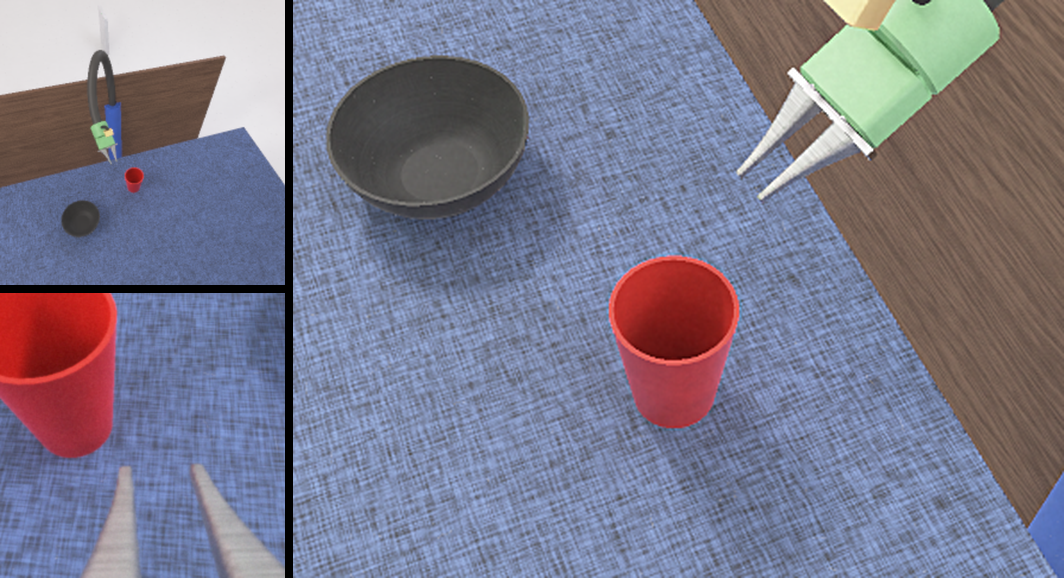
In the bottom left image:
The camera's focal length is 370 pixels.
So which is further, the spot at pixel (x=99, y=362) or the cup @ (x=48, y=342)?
cup @ (x=48, y=342)

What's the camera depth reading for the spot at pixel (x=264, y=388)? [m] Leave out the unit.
0.285

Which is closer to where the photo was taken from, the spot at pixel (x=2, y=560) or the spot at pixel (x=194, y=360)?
spot at pixel (x=2, y=560)

